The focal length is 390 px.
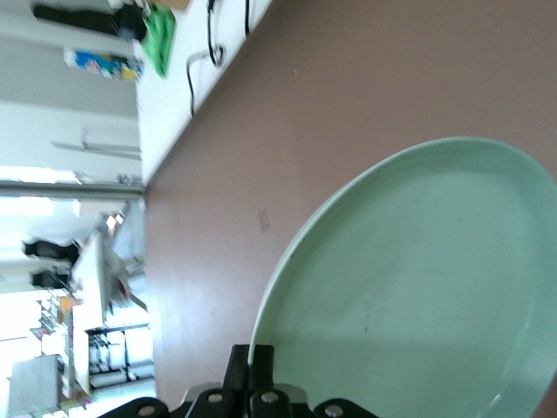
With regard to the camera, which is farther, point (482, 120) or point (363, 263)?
point (482, 120)

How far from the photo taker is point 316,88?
1.446 ft

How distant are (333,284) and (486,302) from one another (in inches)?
3.20

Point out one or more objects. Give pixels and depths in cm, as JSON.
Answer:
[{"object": "green plate", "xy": [423, 299], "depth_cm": 18.1}]

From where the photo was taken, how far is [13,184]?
93.4cm

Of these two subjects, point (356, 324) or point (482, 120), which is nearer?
point (356, 324)

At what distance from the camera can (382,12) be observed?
0.358m

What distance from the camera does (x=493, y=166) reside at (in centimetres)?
15.9

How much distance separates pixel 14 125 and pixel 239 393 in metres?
2.619

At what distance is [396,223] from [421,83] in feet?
0.667

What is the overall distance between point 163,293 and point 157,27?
636 mm

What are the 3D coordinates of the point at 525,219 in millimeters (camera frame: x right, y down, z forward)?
(112, 5, 175)

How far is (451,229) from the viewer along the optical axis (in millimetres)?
171

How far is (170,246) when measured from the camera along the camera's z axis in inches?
35.33

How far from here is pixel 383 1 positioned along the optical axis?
0.357m

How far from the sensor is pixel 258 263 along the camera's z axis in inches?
21.62

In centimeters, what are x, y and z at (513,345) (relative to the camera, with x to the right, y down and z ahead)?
(11.9, 6.9, 19.3)

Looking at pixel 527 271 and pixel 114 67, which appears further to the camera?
pixel 114 67
